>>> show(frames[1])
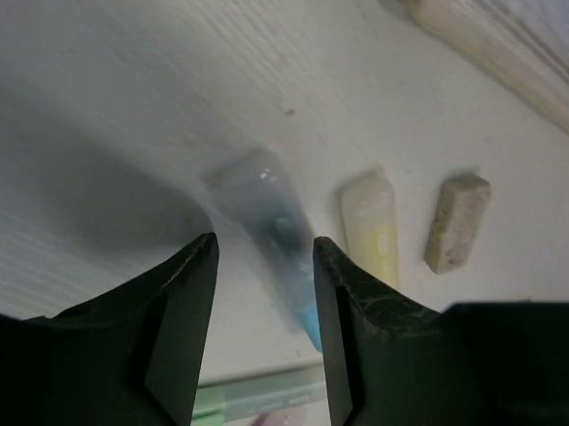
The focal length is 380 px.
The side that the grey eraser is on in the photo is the right.
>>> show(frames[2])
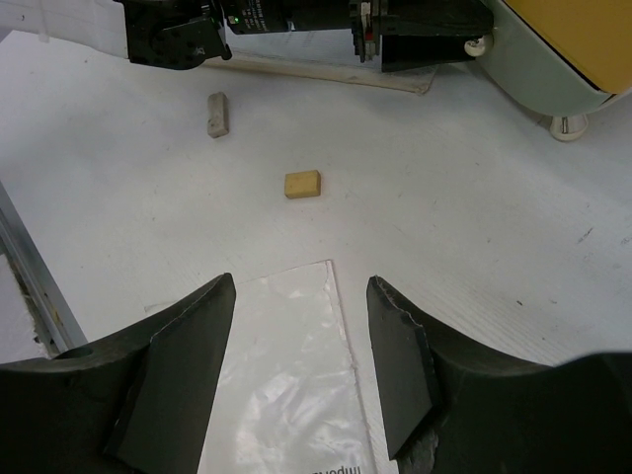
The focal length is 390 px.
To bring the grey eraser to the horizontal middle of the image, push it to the right.
